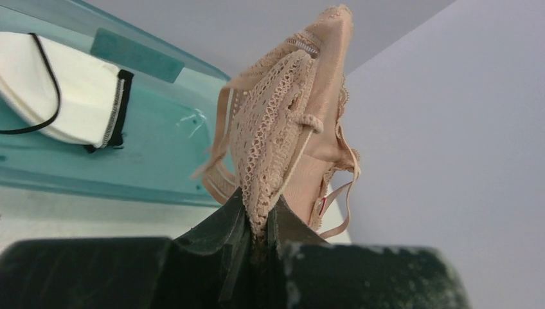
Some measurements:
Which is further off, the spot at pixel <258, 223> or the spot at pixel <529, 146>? spot at pixel <529, 146>
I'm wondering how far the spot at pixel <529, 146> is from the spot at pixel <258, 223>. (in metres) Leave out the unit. 0.658
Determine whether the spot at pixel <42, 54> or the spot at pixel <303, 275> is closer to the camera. spot at pixel <303, 275>
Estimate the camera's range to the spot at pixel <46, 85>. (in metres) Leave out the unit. 0.297
